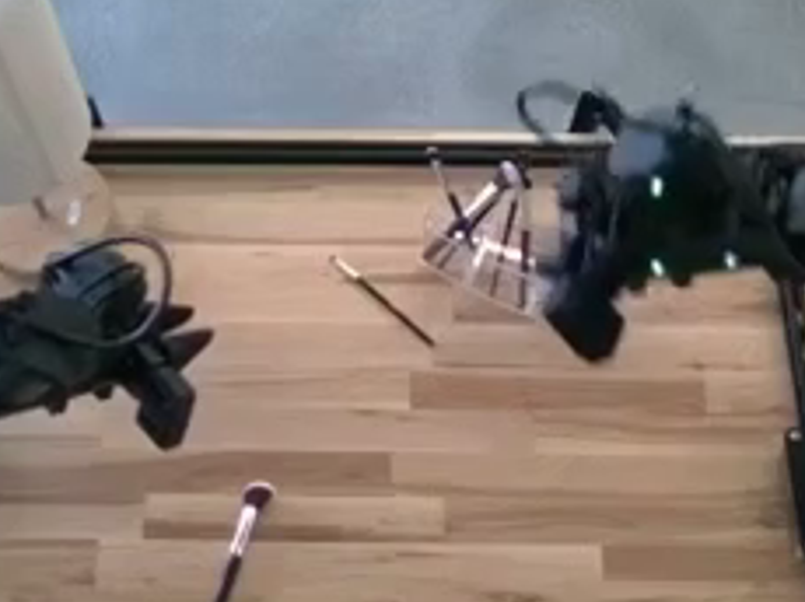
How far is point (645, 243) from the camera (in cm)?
81.7
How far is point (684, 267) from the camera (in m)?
0.81
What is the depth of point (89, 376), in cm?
79.5
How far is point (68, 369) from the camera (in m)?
0.70
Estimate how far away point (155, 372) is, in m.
0.79
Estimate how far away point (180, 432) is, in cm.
79.3
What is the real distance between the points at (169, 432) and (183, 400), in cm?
2.7
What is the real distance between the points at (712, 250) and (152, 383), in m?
0.40
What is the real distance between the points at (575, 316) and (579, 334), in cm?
1.5
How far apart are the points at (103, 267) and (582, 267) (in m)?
0.36
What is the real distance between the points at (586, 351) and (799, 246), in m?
0.17
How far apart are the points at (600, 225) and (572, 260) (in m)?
0.07
